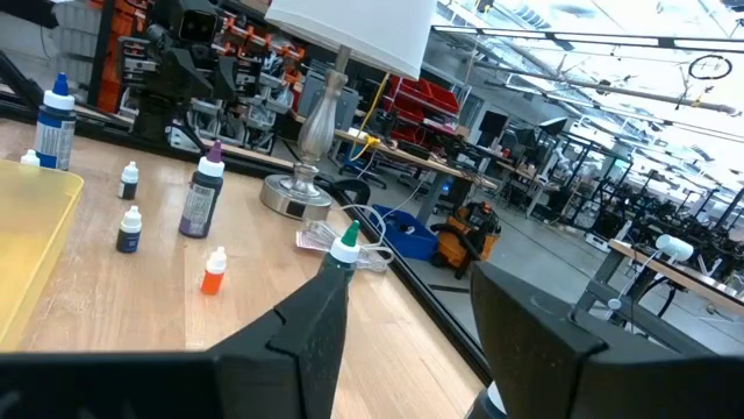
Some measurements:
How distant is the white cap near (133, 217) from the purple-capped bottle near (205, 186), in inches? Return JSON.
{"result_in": 3.3}

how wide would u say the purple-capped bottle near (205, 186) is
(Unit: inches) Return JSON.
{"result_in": 1.3}

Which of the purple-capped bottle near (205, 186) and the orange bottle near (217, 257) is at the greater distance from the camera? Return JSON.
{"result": "purple-capped bottle"}

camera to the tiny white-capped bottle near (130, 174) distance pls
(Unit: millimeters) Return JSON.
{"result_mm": 461}

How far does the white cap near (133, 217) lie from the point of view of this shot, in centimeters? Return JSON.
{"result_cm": 36.7}

